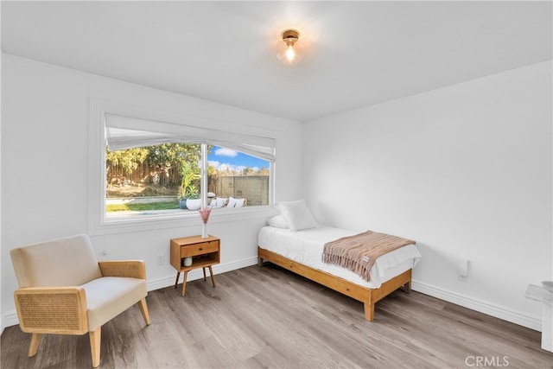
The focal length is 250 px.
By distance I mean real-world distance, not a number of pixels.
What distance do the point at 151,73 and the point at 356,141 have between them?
274 cm

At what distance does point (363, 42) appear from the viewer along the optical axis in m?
1.97

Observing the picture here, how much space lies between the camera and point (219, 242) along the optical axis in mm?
3160

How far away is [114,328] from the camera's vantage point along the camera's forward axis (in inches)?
87.4

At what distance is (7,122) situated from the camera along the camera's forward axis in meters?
2.19

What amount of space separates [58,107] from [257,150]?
235 centimetres

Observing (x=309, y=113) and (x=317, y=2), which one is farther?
(x=309, y=113)

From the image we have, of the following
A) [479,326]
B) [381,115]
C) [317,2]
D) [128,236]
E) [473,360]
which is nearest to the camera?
[317,2]

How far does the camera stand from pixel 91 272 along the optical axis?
2238mm

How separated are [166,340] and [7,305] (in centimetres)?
149

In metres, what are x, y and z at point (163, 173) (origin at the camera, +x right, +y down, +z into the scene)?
(-1.42, -0.14, 3.20)

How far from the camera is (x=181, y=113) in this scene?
10.4ft

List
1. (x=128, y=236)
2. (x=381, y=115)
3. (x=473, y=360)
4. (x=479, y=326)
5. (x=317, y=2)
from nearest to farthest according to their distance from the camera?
(x=317, y=2) → (x=473, y=360) → (x=479, y=326) → (x=128, y=236) → (x=381, y=115)

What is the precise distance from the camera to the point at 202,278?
335 cm

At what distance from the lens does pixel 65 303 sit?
1.74 metres

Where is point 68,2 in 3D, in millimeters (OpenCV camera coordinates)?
(-1267, -1111, 1546)

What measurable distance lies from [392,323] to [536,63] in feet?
8.81

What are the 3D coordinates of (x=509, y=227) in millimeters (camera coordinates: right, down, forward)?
(2227, 413, 2426)

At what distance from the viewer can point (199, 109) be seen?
3.32 m

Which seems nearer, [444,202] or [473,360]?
[473,360]

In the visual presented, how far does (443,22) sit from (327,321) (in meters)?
2.56

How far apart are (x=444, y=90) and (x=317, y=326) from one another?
9.28 feet

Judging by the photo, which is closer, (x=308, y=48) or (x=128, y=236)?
(x=308, y=48)
